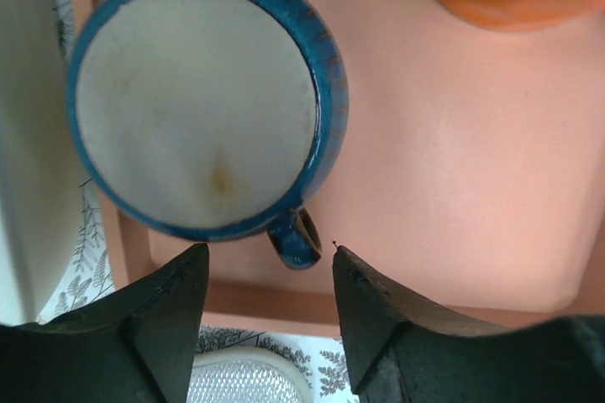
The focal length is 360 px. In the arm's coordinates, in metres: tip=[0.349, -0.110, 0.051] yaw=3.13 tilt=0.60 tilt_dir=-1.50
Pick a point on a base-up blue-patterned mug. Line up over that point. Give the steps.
Base-up blue-patterned mug: pixel (208, 107)
Spot straight below the gripper: (271, 232)
Offset right in the image ≈ -0.013 m
Offset up in the image ≈ 0.058 m
Image right, in the arm's axes = (cos(yaw), sin(yaw)) = (cos(3.13), sin(3.13)) = (-1.000, 0.012)
Image up, in the arm's axes = (-sin(yaw), cos(yaw)) = (-0.012, -1.000)
Move = offset right · image right + offset up · image up = -0.013 · (-1.000, 0.012) + 0.058 · (-0.012, -1.000) = (0.012, -0.058) m
Goal = tip + move = (0.349, -0.110) + (0.012, -0.058) = (0.361, -0.168) m
Length of the move = √(0.012² + (-0.058)²) = 0.059 m
Lined up to begin with (within 0.02 m)? 0.059 ≥ 0.02, so no
